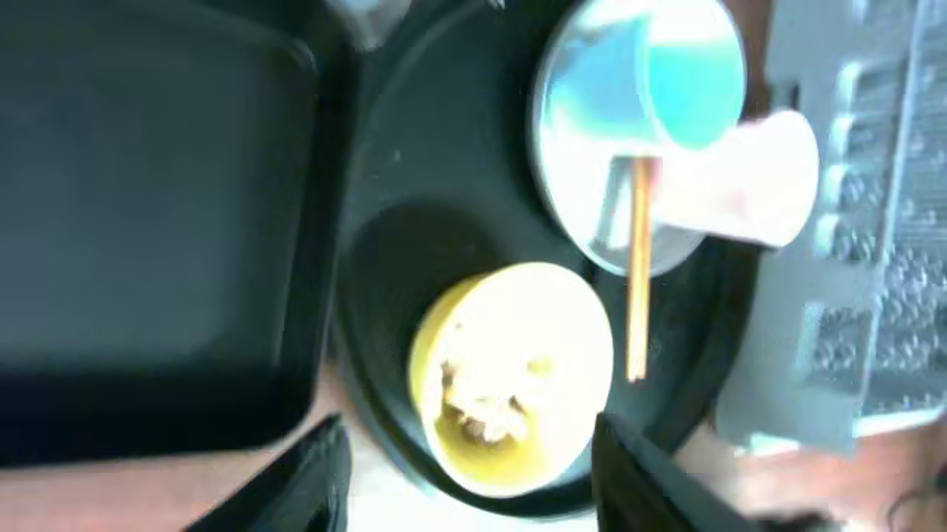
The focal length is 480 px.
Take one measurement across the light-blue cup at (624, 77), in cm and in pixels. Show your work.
Actual size ≈ 9.8 cm
Opposite edges: (558, 77), (745, 77)
Size in pixels = 745 - 558 = 187 px
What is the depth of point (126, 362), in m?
0.199
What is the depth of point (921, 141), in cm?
36.3
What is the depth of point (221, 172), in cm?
21.1
